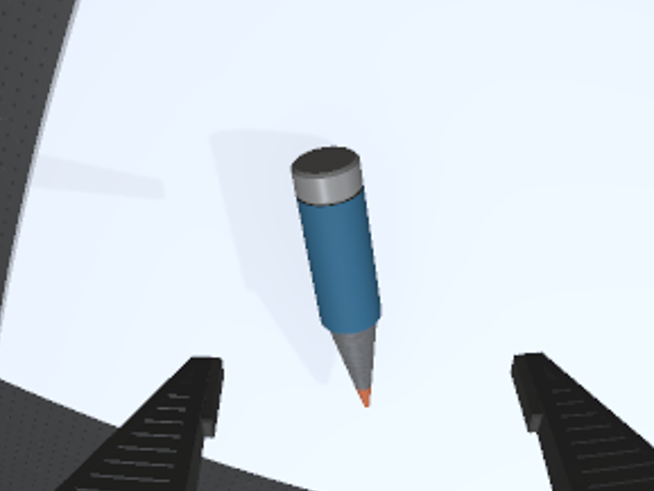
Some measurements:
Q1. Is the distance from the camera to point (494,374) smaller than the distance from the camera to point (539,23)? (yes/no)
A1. No

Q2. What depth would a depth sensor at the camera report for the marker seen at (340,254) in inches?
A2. 7.6

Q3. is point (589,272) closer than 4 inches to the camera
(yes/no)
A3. No

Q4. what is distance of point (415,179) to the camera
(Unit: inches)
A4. 7.9

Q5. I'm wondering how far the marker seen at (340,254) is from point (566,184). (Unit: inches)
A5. 2.8

